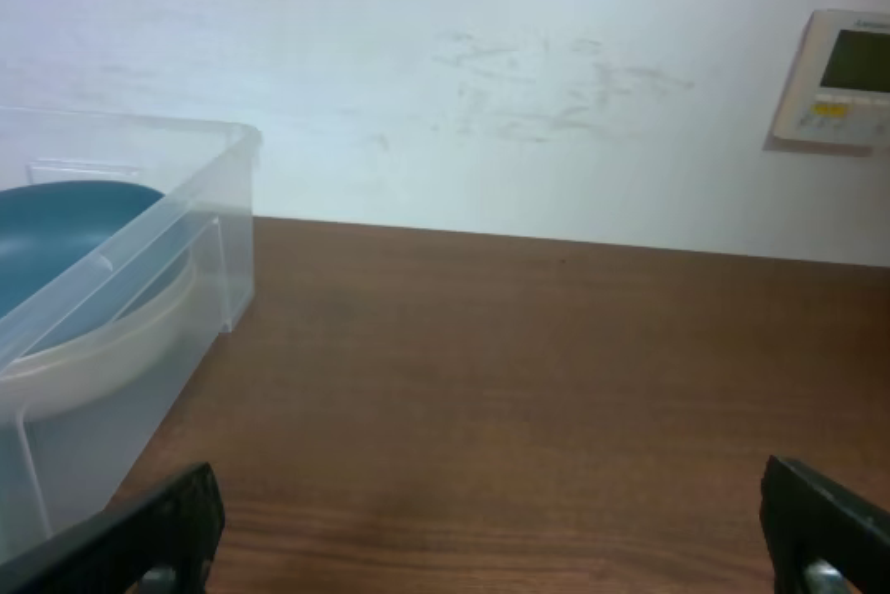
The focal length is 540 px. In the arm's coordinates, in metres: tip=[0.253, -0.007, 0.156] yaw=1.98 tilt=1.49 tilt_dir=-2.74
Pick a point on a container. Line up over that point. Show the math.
Container: at (70, 386)
Where the gripper would land: below the image
Offset right in the image ~ -0.173 m
Offset up in the image ~ 0.116 m
Image right, in the arm's axes = (cos(yaw), sin(yaw)) = (cos(1.98), sin(1.98)) = (-0.398, 0.917)
Image up, in the arm's axes = (-sin(yaw), cos(yaw)) = (-0.917, -0.398)
Move = offset right * image right + offset up * image up = -0.173 * (-0.398, 0.917) + 0.116 * (-0.917, -0.398) = (-0.038, -0.205) m
Target = tip + move = (0.253, -0.007) + (-0.038, -0.205) = (0.215, -0.212) m
Distance to move = sqrt((-0.038)**2 + (-0.205)**2) = 0.208 m
Lined up already (within 0.02 m)? 0.208 >= 0.02, so no
